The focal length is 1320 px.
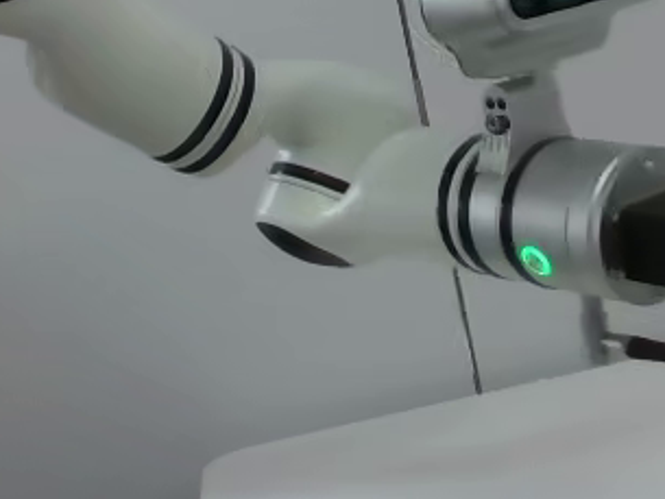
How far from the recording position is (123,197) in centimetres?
85.8

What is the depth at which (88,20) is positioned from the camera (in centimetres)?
49.4

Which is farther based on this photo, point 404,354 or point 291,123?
point 404,354

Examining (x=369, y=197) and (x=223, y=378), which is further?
(x=223, y=378)

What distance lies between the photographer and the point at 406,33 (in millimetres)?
861

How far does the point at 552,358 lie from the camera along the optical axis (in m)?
0.899

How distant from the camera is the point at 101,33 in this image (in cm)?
50.1

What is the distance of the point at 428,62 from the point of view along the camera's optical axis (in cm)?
86.4

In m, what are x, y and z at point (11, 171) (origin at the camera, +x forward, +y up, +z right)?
(0.849, 0.051, -0.205)

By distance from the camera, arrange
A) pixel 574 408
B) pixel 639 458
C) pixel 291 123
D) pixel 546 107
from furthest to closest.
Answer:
pixel 574 408, pixel 639 458, pixel 291 123, pixel 546 107

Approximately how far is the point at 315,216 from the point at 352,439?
0.289 metres

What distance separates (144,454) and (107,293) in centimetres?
11.0

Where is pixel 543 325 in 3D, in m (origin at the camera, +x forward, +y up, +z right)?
(0.896, -0.052, 0.143)

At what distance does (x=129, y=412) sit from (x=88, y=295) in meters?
0.083

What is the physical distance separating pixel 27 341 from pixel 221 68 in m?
0.382

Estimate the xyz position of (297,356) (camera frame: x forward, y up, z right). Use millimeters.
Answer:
(884, -71, -23)

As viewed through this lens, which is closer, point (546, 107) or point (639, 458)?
point (546, 107)

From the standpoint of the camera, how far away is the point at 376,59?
0.861m

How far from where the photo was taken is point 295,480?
0.779 metres

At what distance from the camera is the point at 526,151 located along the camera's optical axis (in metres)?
0.497

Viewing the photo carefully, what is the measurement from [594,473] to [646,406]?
104mm

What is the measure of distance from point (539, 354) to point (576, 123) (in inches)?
6.24

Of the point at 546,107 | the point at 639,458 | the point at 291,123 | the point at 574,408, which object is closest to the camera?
the point at 546,107
